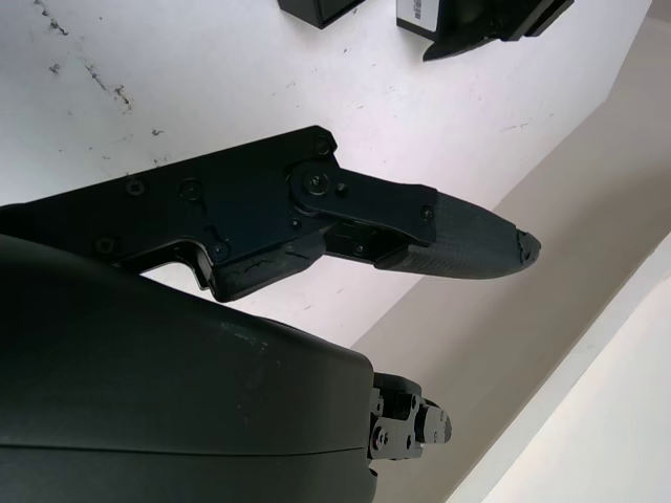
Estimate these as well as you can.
1. Tell me the distance from the viewpoint to the surface at (639, 138).
~100.5 cm
2. From where this photo was taken, how far away is the surface at (96, 82)?
~20.0 cm
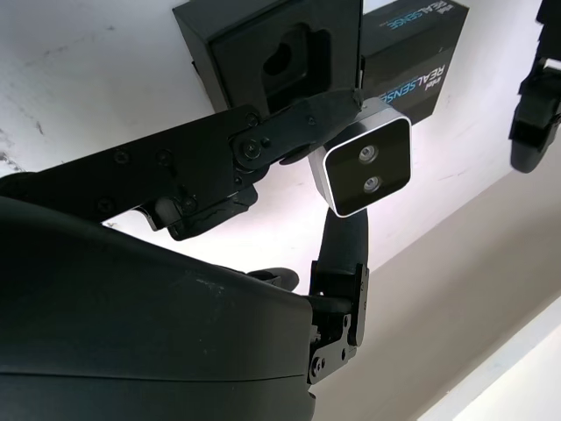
3. Tell me the distance from the viewpoint to the surface at (312, 228).
~43.1 cm
4. From where this photo was taken, how far away is the surface at (438, 202)?
~69.8 cm
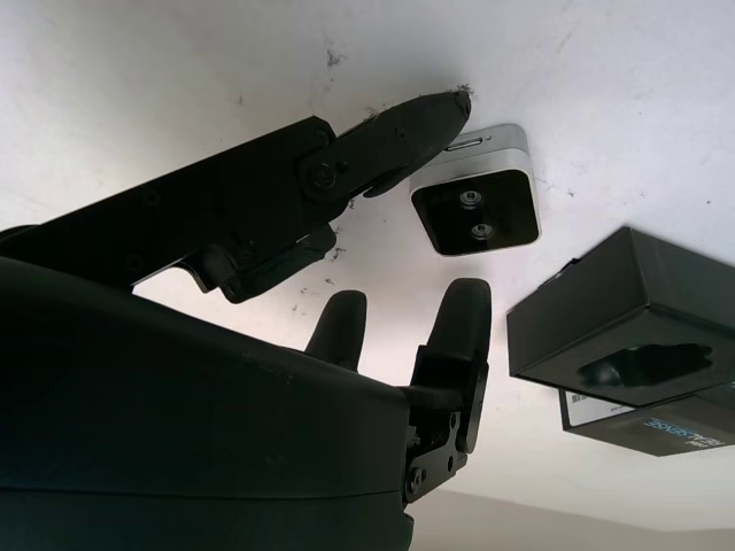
5. Tell me the distance from the viewpoint to the surface at (145, 158).
~18.9 cm
6. From where this photo was taken, how far away is the surface at (547, 208)?
~18.5 cm
